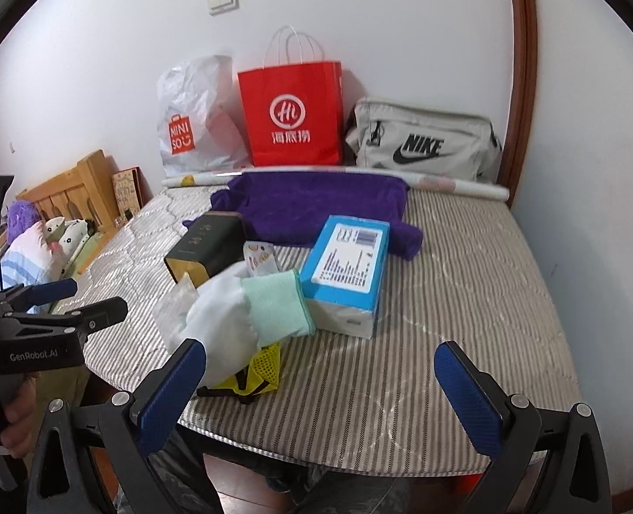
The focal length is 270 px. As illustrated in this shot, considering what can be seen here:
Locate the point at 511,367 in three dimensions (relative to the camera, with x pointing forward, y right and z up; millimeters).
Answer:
(241, 235, -132)

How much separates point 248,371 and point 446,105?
0.744 metres

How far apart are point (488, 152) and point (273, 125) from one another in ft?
1.717

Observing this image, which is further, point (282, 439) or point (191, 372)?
point (282, 439)

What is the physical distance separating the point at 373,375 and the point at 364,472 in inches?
4.21

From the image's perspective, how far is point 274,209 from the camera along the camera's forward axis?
0.514m

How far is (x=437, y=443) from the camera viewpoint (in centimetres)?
19.7

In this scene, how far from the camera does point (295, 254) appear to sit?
421mm

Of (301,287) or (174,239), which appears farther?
(174,239)

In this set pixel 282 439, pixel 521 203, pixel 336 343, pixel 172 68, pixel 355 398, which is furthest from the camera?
pixel 521 203

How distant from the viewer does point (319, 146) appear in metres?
0.609

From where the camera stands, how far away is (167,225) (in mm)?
524

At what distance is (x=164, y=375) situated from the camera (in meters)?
0.079

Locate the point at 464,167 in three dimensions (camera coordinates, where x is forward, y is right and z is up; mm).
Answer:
(520, 332, 204)

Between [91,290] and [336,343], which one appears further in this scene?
[91,290]

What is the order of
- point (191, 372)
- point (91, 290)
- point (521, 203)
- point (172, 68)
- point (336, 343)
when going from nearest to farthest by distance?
point (191, 372), point (336, 343), point (91, 290), point (172, 68), point (521, 203)

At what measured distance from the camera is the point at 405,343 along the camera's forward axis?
28.8 cm

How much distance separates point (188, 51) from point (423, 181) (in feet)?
2.481

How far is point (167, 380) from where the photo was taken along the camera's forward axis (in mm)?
77

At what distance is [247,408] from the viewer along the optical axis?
0.241 metres

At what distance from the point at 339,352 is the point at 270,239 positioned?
21.9 centimetres

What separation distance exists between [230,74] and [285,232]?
47.8 cm

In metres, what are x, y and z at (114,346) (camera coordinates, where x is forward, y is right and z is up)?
(0.295, -0.296, -0.129)
